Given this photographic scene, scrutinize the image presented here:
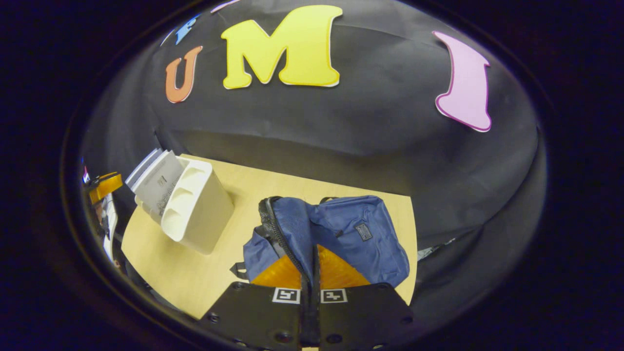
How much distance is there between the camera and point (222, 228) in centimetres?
38.3

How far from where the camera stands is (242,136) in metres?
0.451

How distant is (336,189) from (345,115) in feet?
0.851

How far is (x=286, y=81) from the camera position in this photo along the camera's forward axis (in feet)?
1.000

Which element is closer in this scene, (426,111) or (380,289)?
(380,289)

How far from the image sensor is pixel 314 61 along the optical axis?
9.87 inches

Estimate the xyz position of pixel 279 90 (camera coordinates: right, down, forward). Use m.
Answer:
(-0.085, -0.252, 0.329)

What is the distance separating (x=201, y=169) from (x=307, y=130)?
11.67 inches

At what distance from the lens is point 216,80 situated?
1.075 ft

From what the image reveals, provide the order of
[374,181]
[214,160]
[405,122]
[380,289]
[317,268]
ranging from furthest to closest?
[214,160] > [374,181] > [405,122] > [317,268] > [380,289]

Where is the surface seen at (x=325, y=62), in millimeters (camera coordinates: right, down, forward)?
(26, -286, 247)

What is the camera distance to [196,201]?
0.274m

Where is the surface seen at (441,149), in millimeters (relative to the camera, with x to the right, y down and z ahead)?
(302, -80, 271)

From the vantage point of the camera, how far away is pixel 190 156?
591mm

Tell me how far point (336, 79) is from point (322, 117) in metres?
0.112

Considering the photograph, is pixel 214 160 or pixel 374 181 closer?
pixel 374 181

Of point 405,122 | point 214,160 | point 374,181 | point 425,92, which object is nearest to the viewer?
point 425,92

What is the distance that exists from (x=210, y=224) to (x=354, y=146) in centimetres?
43.9

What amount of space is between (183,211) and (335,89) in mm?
473

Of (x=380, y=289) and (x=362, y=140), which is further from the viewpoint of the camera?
(x=362, y=140)

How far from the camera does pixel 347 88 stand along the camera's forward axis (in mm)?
276

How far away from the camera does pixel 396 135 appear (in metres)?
0.311

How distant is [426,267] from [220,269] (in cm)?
85.0
